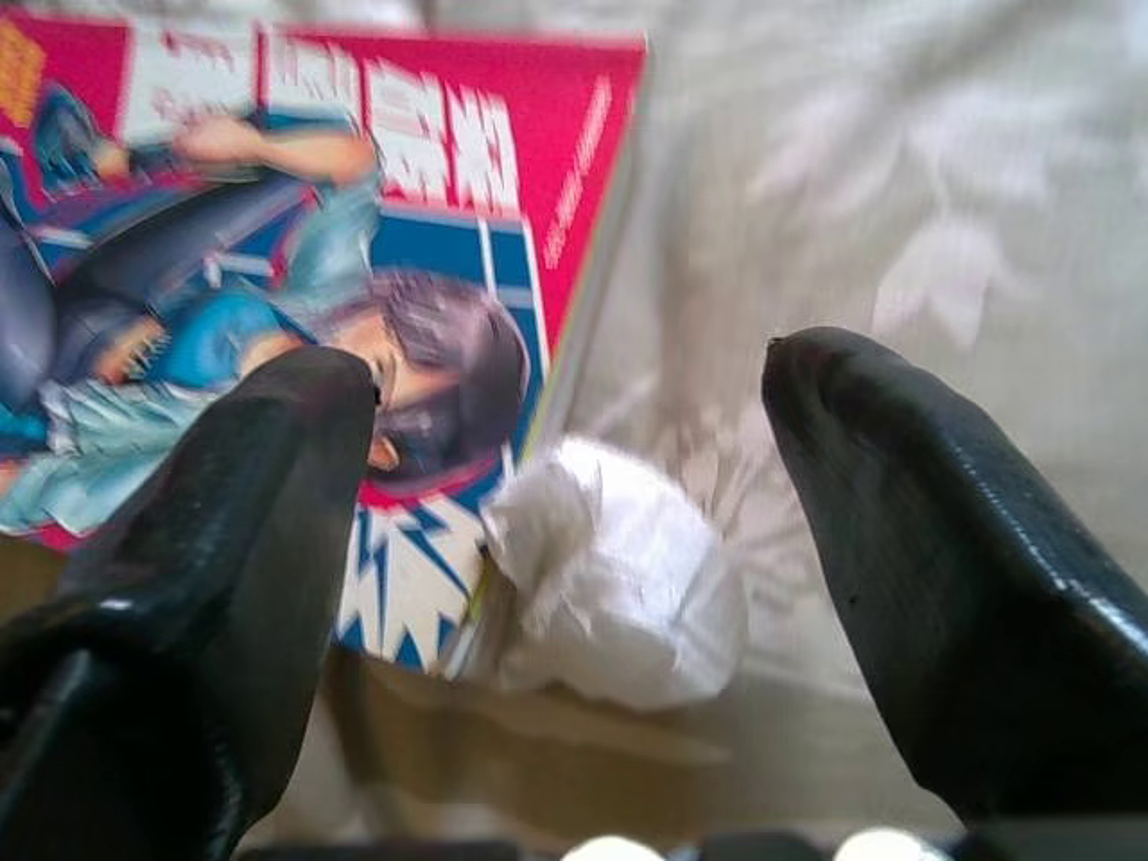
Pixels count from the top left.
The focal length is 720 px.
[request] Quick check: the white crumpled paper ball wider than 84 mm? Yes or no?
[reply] no
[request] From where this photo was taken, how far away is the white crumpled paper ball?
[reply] 120 mm
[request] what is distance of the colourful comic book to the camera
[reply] 174 mm
